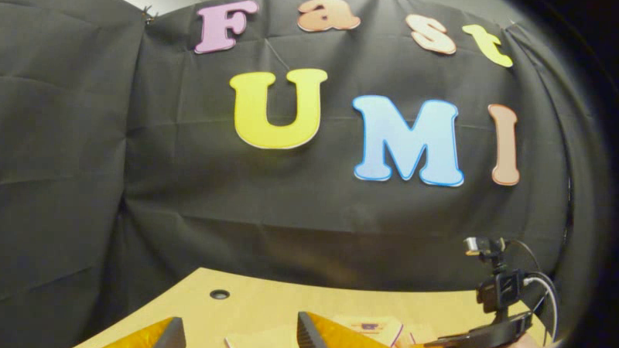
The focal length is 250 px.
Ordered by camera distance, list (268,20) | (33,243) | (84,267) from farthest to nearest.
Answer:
(268,20)
(84,267)
(33,243)

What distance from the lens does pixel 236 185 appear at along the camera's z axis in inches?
32.13

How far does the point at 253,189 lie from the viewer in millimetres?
807

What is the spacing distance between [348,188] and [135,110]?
983 millimetres

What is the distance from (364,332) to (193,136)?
2.990ft

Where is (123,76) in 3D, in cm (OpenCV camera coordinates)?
(-80.0, -56.4, 83.0)

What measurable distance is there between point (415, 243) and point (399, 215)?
0.120m

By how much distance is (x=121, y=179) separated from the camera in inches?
32.95

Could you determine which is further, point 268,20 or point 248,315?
point 268,20

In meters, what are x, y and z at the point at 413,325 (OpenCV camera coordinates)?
(0.288, 0.386, 0.457)

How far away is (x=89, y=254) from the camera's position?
1.965ft

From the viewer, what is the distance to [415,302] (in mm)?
610

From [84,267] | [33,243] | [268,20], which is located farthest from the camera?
[268,20]

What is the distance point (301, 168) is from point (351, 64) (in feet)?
1.570

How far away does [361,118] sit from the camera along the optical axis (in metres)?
0.791

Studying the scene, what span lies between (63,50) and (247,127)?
2.737 ft

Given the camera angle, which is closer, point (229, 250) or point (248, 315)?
point (248, 315)

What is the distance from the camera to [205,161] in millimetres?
839

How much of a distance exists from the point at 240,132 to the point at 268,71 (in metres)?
0.295

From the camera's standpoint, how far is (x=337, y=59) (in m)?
0.833

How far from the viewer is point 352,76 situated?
0.818m

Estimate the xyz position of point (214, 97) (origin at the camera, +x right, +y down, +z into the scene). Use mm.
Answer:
(-341, -347, 862)
